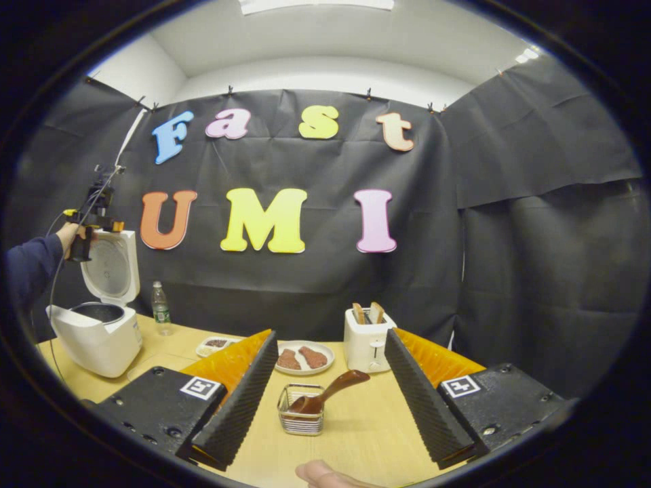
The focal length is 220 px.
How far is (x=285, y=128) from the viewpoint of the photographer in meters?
0.915

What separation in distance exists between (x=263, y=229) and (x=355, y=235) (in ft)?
1.246

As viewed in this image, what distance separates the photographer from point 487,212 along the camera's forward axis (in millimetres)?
739

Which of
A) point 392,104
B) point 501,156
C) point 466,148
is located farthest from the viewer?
point 392,104

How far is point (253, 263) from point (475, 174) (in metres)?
1.090

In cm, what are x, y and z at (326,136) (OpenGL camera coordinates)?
(0.4, 58.2, -93.1)

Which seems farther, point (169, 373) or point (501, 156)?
point (501, 156)

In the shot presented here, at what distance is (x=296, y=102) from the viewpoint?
36.26 inches

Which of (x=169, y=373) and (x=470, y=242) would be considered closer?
(x=169, y=373)

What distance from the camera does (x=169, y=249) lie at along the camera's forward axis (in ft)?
2.607

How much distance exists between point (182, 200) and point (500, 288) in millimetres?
1420

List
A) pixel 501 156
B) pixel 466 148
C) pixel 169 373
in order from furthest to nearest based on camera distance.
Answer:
pixel 466 148
pixel 501 156
pixel 169 373

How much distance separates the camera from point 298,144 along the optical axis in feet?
3.006

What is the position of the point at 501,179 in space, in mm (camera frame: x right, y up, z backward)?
(717, 303, -639)

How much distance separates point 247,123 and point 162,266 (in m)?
0.875

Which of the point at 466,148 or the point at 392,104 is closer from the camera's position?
the point at 466,148

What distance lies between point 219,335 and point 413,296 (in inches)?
32.77

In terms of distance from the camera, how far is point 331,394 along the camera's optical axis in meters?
0.260

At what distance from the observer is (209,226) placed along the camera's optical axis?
0.844 metres

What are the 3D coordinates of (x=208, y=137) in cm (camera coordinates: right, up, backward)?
(-58.4, 60.4, -85.6)

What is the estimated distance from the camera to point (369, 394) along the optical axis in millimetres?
388

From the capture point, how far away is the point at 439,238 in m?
0.915

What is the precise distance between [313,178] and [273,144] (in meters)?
0.279
